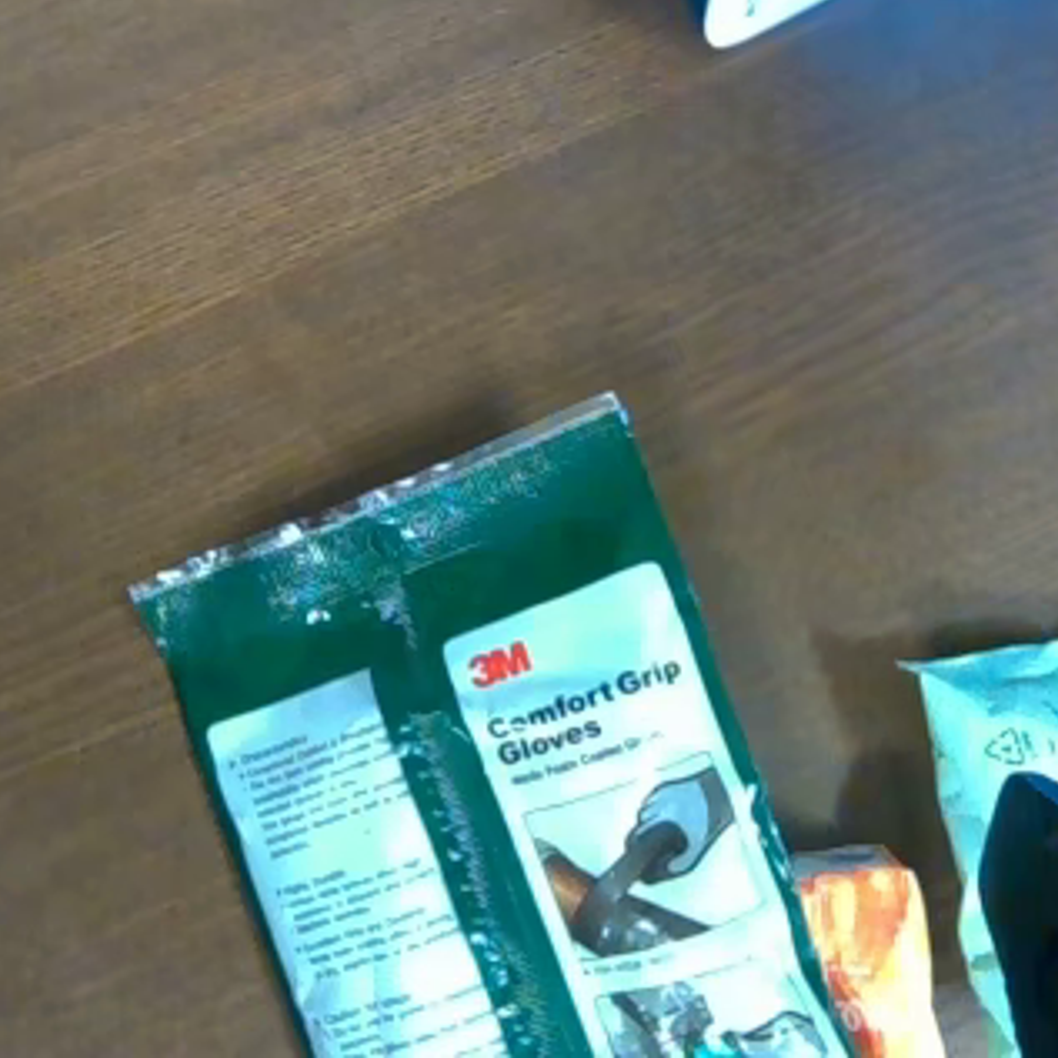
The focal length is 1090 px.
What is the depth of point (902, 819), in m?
0.297
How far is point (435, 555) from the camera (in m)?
0.282
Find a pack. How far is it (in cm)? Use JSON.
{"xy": [495, 812], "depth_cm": 27.1}
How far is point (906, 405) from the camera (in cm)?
31.3
